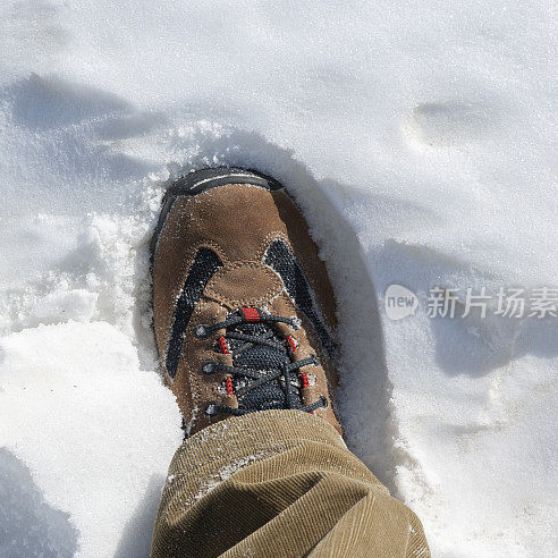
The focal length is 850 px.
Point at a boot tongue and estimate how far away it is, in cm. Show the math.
Position in the image: (262, 365)
Endpoints: (251, 323), (270, 403)
Size in the image = √((270 - 251)² + (403 - 323)²) = 82 px
Real size ≈ 5.3 cm
Distance = focal length × real size / size in the image = 850 × 5.3 / 82 = 54.9 cm
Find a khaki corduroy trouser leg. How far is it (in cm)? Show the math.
Position in the image: (282, 520)
Endpoints: (160, 504), (428, 547)
Size in the image = √((428 - 160)² + (547 - 504)²) = 271 px
Real size ≈ 13.3 cm
Distance = focal length × real size / size in the image = 850 × 13.3 / 271 = 41.7 cm
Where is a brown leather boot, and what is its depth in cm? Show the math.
Position in the image: (242, 299)
Endpoints: (212, 168), (264, 408)
Size in the image = √((264 - 212)² + (408 - 168)²) = 246 px
Real size ≈ 16.5 cm
Distance = focal length × real size / size in the image = 850 × 16.5 / 246 = 57.0 cm
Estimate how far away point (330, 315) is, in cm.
58.6
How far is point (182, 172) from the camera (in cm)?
57.0
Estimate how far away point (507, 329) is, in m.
0.55
